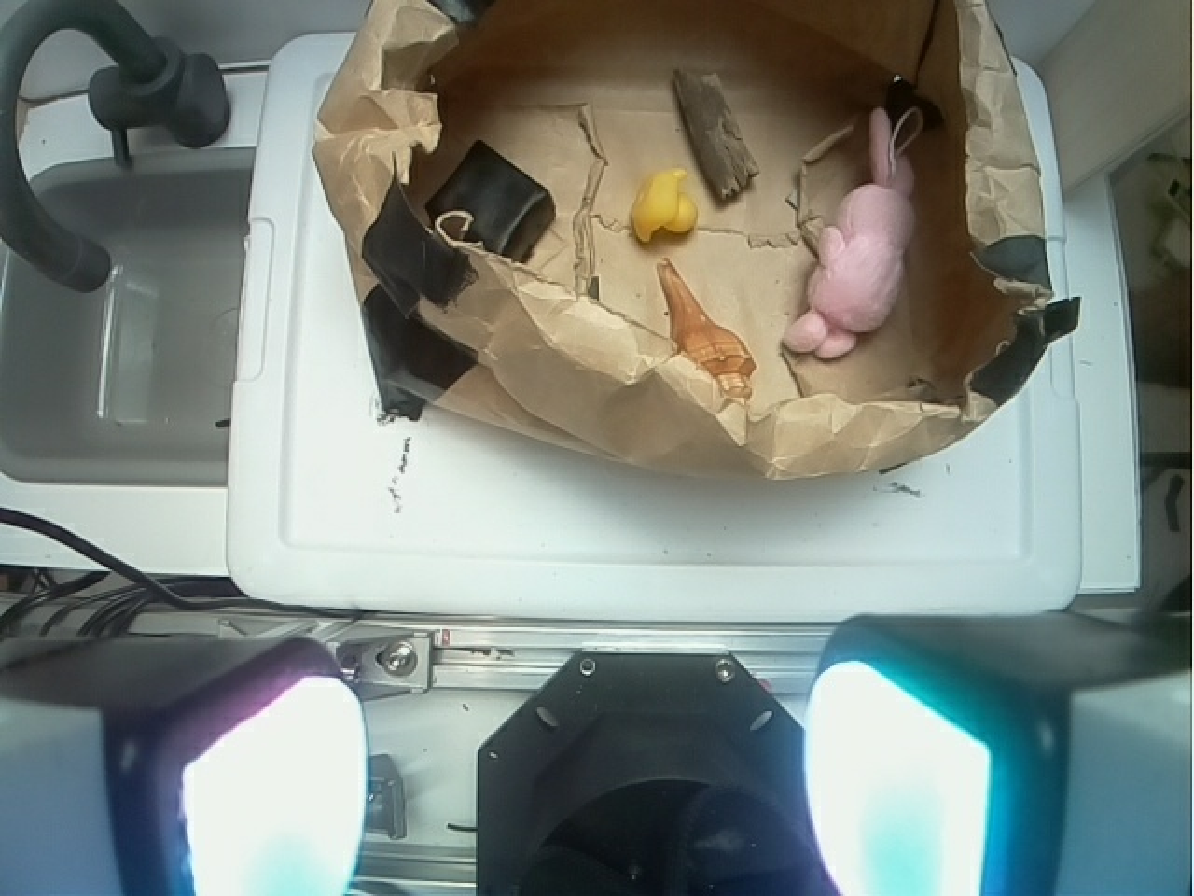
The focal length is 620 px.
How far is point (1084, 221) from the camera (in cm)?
29.8
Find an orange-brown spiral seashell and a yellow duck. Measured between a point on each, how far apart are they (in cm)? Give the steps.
Orange-brown spiral seashell: at (709, 338), depth ≈ 27.5 cm
Yellow duck: at (663, 206), depth ≈ 28.1 cm
Gap in the image plane ≈ 6.6 cm
Depth gap = 28.1 - 27.5 = 0.6 cm
Total distance = √(gap in the image plane² + depth gap²) = √(6.6² + 0.6²) = 6.6 cm
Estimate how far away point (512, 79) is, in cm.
30.0
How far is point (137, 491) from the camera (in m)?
0.301
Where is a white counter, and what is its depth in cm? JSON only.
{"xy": [653, 540], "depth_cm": 28.6}
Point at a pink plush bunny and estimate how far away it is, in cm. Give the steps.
Pixel: (853, 262)
Edges: (826, 359), (898, 153)
Apparent size = √((898 - 826)² + (359 - 153)²) = 218 px
Real size ≈ 9.5 cm
Depth = focal length · real size / apparent size = 620 · 9.5 / 218 = 27.0 cm
